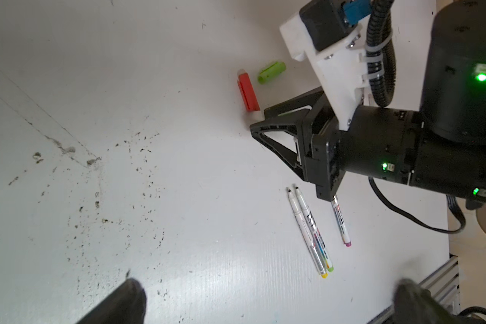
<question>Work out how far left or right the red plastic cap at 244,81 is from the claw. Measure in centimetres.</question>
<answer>Close to 2.8 cm left.</answer>
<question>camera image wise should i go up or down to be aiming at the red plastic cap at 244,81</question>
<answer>Camera frame says up.</answer>
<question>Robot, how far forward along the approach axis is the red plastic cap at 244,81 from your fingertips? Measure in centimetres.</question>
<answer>Around 21.9 cm forward.</answer>
